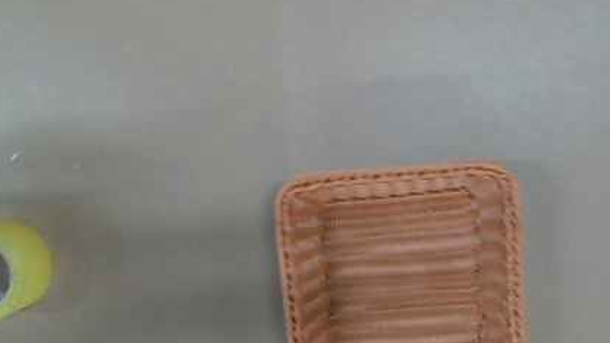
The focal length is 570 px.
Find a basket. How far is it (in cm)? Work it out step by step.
Location: (401, 261)
Edge pixels: (290, 334), (524, 317)
Apparent span = √((524 − 290)² + (334 − 317)²) = 235 px
Physical span ≈ 24.2 cm
Distance from the camera = focal length × physical span ÷ apparent span = 570 × 24.2 ÷ 235 = 58.7 cm
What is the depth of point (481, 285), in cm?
62.6
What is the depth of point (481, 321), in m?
0.636
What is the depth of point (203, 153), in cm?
62.9
